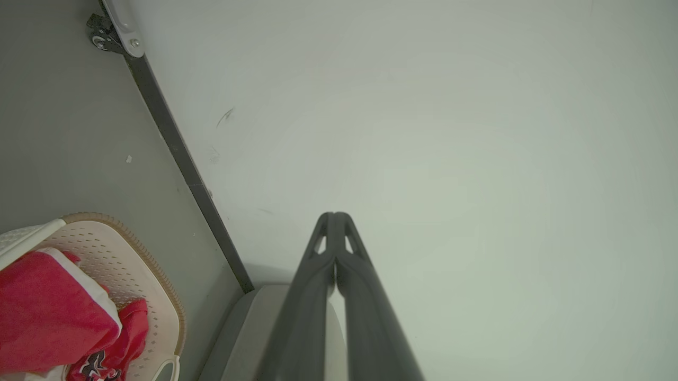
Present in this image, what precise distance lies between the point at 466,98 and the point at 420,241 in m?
0.37

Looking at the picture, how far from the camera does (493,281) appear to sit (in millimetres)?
725

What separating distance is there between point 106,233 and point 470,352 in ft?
3.72

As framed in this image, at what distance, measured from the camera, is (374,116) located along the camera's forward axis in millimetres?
532

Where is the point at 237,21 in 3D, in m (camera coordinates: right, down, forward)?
(-0.184, -0.295, 0.464)

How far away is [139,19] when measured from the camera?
1.550 ft

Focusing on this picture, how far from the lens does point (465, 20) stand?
1.405 feet

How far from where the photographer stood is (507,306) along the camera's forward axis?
77.1cm

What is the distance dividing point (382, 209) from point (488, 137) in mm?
282

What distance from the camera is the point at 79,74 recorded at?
423 millimetres

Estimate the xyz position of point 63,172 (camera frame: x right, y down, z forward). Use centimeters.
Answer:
(-43.7, -1.8, 39.3)

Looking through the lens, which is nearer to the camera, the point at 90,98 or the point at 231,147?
the point at 90,98

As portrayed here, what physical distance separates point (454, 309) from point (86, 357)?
0.87 meters

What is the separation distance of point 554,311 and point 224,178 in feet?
3.35

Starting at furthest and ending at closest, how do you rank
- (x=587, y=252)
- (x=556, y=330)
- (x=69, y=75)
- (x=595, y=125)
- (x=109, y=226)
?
(x=556, y=330) > (x=587, y=252) > (x=595, y=125) > (x=69, y=75) > (x=109, y=226)

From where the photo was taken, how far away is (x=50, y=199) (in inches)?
14.66

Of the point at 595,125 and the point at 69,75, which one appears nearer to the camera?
the point at 69,75

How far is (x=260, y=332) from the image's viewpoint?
646 mm

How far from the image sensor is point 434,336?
35.59 inches

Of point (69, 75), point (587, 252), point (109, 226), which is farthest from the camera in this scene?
point (587, 252)

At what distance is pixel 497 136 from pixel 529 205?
0.662 feet

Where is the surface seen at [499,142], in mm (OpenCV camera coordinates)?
(329, -85, 528)

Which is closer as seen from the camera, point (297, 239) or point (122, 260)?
point (122, 260)
